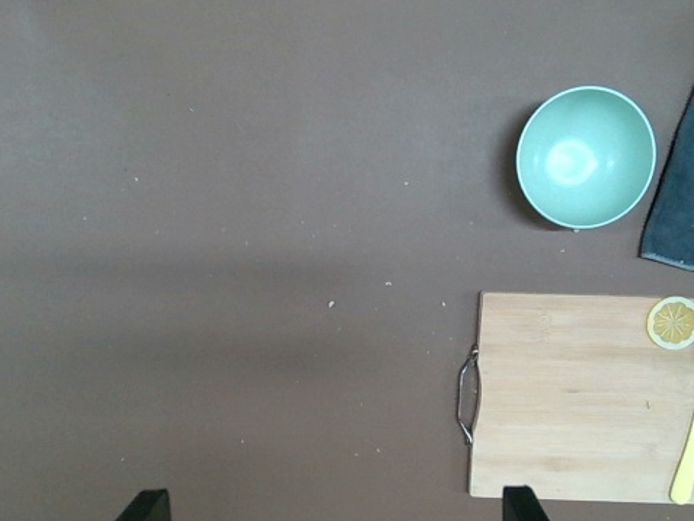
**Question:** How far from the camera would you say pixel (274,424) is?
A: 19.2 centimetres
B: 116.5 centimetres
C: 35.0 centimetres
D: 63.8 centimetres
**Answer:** D

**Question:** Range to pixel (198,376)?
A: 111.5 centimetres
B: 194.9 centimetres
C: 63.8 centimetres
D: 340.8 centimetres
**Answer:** C

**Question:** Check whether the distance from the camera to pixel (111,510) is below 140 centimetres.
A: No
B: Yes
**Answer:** B

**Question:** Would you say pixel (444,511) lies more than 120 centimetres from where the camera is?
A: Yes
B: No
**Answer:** B

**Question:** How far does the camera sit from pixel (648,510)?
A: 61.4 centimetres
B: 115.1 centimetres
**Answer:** A

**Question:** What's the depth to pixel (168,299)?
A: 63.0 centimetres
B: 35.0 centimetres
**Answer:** A

